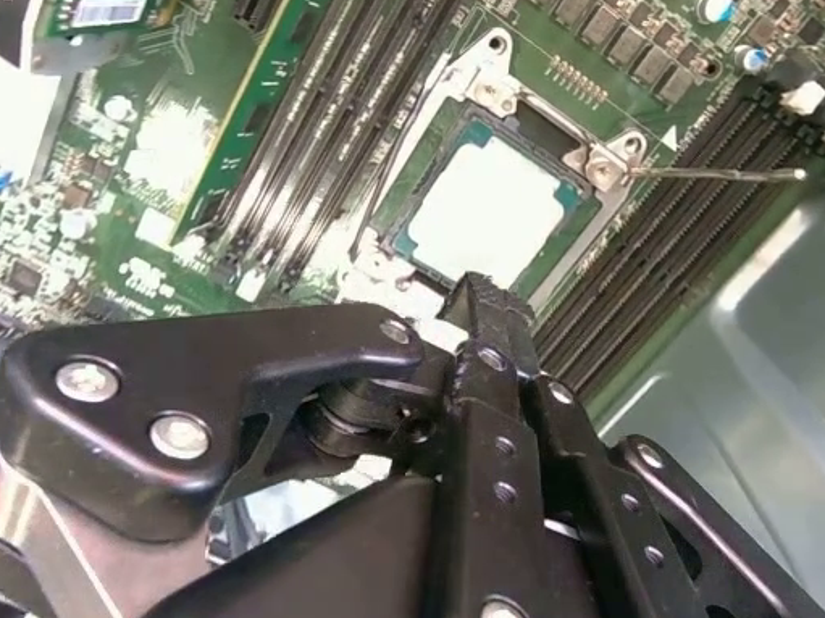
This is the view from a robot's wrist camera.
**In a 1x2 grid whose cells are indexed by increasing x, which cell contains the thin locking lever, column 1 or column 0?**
column 1

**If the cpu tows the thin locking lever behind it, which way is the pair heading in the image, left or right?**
left

